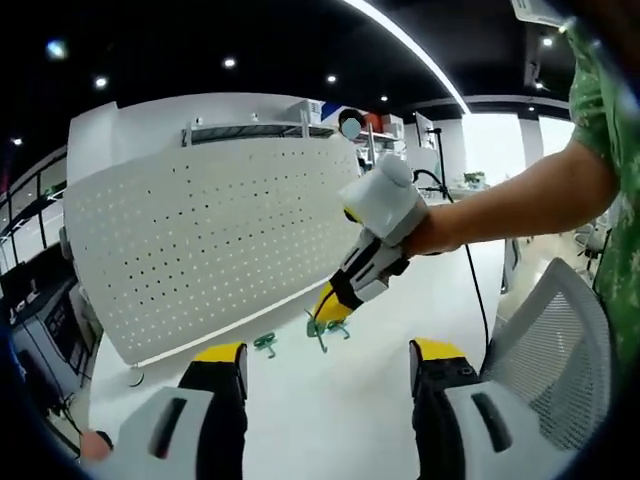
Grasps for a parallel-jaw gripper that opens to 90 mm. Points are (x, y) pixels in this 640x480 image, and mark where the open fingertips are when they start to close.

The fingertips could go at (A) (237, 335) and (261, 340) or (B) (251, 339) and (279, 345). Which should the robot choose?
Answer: B

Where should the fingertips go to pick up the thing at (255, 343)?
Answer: [[244, 350], [286, 334]]

